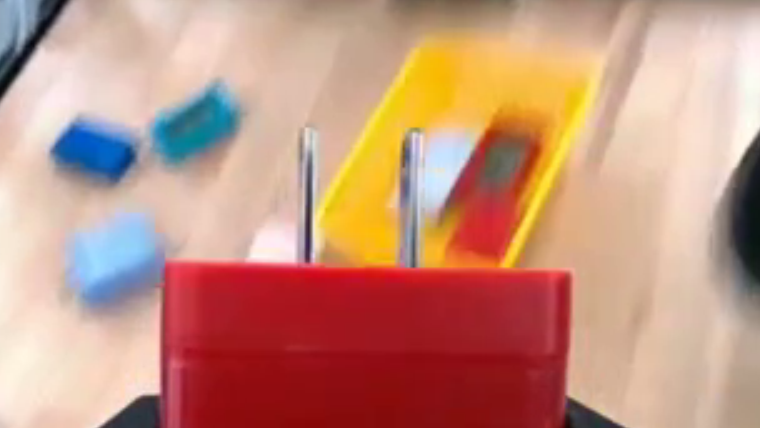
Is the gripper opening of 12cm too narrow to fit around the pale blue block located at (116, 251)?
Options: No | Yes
No
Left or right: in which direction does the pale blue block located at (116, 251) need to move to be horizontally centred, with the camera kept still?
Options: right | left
right
